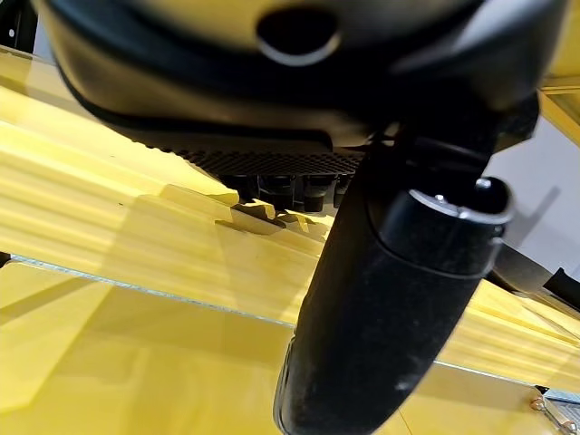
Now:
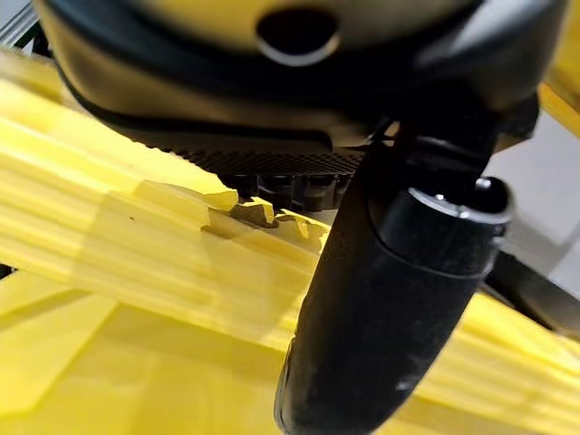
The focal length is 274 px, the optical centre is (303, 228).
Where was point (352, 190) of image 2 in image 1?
on the gripper
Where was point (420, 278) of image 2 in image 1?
on the gripper
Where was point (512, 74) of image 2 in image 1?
on the gripper
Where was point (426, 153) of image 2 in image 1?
on the gripper
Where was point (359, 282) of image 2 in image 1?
on the gripper
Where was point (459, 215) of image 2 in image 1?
on the gripper
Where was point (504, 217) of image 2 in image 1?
on the gripper
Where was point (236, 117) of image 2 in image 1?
on the gripper
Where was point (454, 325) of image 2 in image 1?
on the gripper
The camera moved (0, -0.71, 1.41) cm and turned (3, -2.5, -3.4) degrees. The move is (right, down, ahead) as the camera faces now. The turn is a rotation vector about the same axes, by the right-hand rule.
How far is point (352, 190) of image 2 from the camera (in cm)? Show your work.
In image 1: it moves with the camera, so can't triangulate
Depth ~ 7.3 cm
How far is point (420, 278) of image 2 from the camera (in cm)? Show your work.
In image 1: it moves with the camera, so can't triangulate
Depth ~ 6.6 cm
